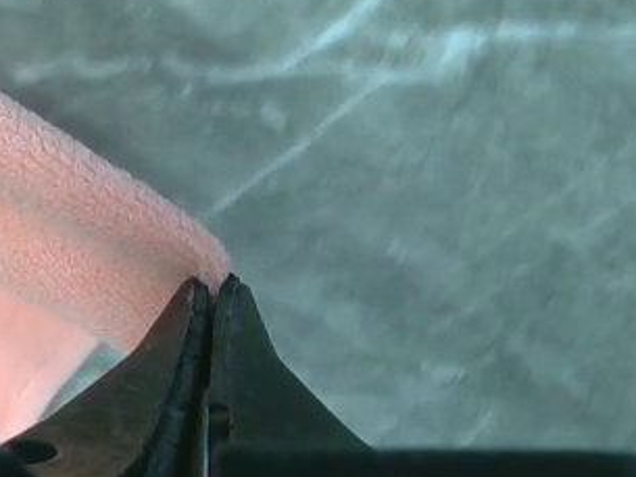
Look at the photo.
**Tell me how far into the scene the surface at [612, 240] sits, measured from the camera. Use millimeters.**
Around 276 mm

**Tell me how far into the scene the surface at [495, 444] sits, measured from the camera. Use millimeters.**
Around 290 mm

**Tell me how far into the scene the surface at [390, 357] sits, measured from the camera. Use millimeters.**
Around 262 mm

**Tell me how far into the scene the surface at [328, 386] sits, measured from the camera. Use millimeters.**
Around 258 mm

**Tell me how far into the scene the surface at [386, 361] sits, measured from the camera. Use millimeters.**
Around 262 mm

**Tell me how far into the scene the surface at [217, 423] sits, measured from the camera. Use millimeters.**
Around 85 mm

